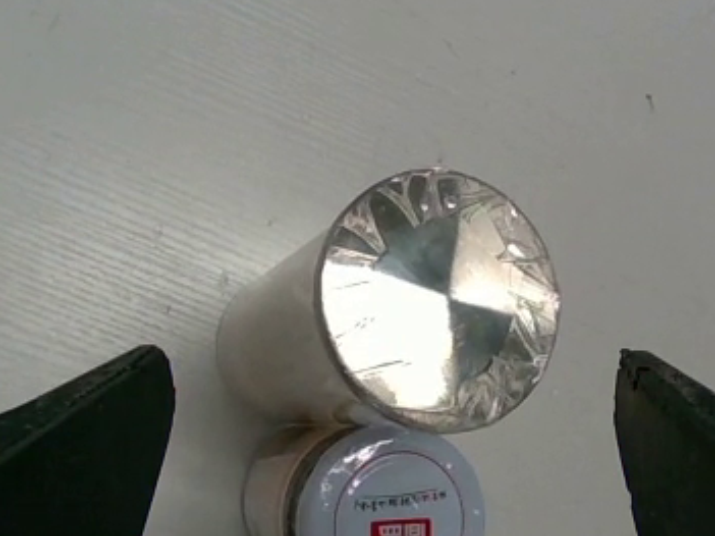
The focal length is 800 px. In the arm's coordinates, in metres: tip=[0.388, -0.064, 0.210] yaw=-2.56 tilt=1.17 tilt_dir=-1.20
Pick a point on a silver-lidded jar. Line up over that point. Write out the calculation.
Silver-lidded jar: at (414, 314)
Going straight down, the gripper lands at: (192, 419)
Error right in the picture ≈ 0.026 m
Error up in the picture ≈ 0.019 m
Picture right, in the arm's axes = (cos(yaw), sin(yaw)) = (cos(-2.56), sin(-2.56)) = (-0.836, -0.549)
Picture up, in the arm's axes = (-sin(yaw), cos(yaw)) = (0.549, -0.836)
Move = error right × picture right + error up × picture up = 0.026 × (-0.836, -0.549) + 0.019 × (0.549, -0.836) = (-0.011, -0.030) m
Target = tip + move = (0.388, -0.064) + (-0.011, -0.030) = (0.377, -0.094) m
Length of the move = √((-0.011)² + (-0.030)²) = 0.032 m
Lined up before moving (within 0.02 m)? 0.032 ≥ 0.02, so no
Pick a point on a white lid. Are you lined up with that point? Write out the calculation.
White lid: at (390, 502)
Going straight down, the gripper lands at: (192, 419)
Error right in the picture ≈ 0.046 m
Error up in the picture ≈ -0.029 m
Picture right, in the arm's axes = (cos(yaw), sin(yaw)) = (cos(-2.56), sin(-2.56)) = (-0.836, -0.549)
Picture up, in the arm's axes = (-sin(yaw), cos(yaw)) = (0.549, -0.836)
Move = error right × picture right + error up × picture up = 0.046 × (-0.836, -0.549) + (-0.029) × (0.549, -0.836) = (-0.054, -0.001) m
Target = tip + move = (0.388, -0.064) + (-0.054, -0.001) = (0.334, -0.065) m
Length of the move = √((-0.054)² + (-0.001)²) = 0.054 m
Lined up (within 0.02 m)? 0.054 ≥ 0.02, so no
